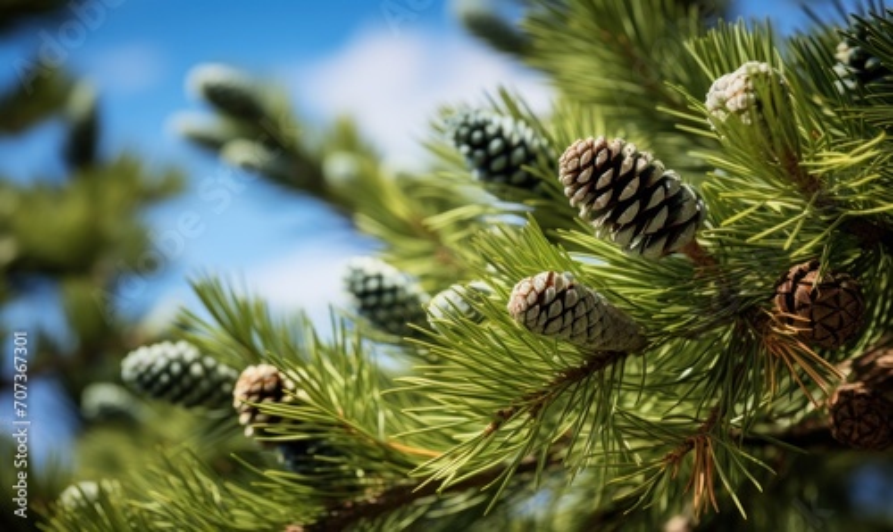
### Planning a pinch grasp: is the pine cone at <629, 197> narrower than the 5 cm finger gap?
Yep

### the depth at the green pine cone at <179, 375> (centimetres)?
66.2 cm

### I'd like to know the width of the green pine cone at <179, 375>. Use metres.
0.028 m

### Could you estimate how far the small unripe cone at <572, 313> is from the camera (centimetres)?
51.2 cm

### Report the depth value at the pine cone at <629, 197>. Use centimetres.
52.2 cm

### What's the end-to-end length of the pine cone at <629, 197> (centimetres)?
5.6 cm

